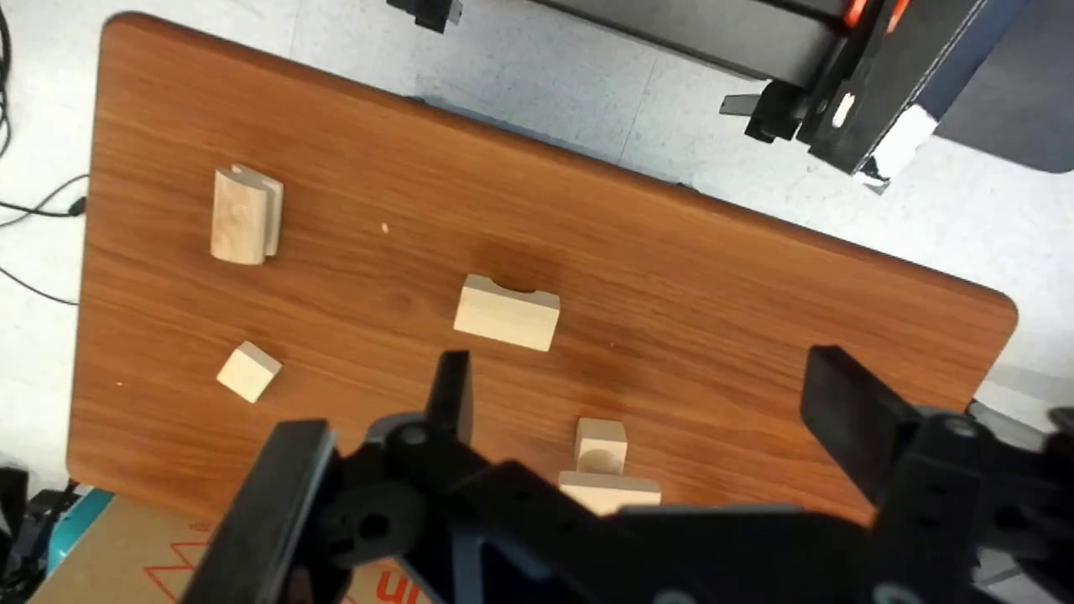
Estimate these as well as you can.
How wide does the hand have to open to take the rectangular block at column 505, row 315?
Answer: about 3.3 cm
What is the maximum extent of the rectangular block at column 505, row 315?
Answer: about 6.2 cm
